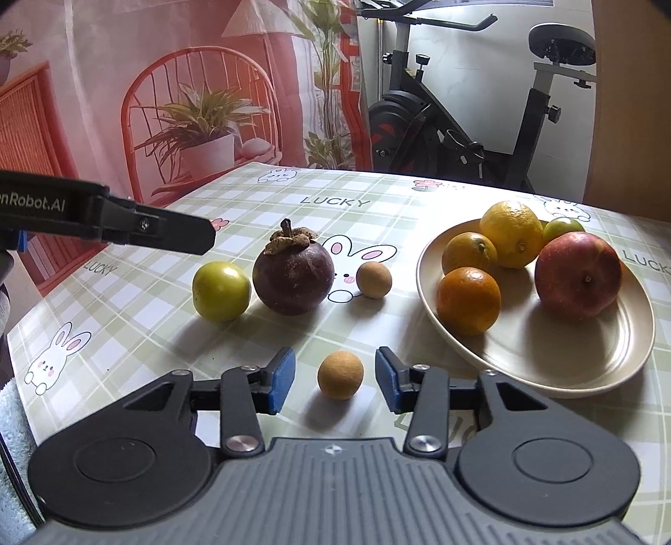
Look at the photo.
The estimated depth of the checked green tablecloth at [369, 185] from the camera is 433 mm.
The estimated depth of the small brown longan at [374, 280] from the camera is 227 mm.
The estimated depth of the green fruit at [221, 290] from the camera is 212 mm.
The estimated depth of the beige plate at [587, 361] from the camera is 146 mm.
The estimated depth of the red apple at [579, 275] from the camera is 150 mm.
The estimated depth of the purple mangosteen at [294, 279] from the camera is 205 mm.
